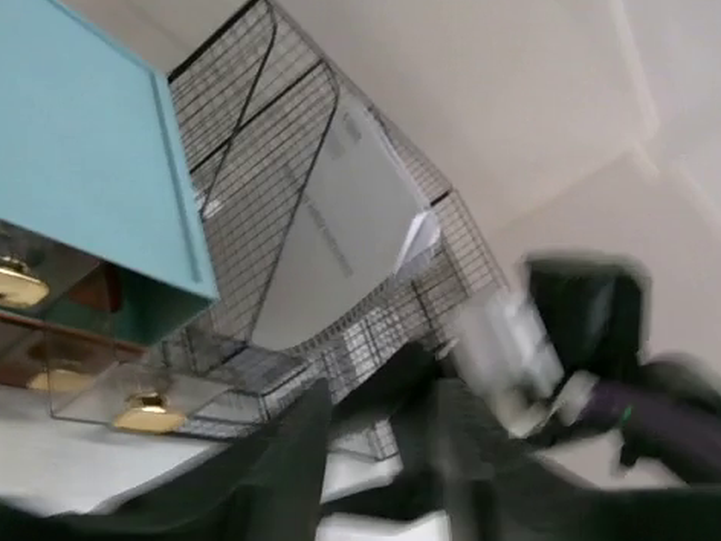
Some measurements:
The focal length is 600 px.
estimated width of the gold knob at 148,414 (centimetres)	3.4
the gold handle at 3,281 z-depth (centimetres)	30.0
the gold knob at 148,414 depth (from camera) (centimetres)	33.8
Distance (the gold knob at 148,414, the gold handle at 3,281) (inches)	4.0
